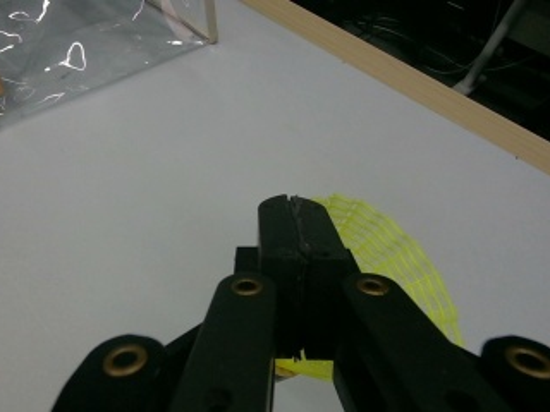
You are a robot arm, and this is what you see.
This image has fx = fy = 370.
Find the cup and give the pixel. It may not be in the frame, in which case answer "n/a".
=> n/a
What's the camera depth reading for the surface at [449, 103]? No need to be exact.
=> Approximately 432 millimetres.
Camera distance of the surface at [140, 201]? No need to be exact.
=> Approximately 269 millimetres.
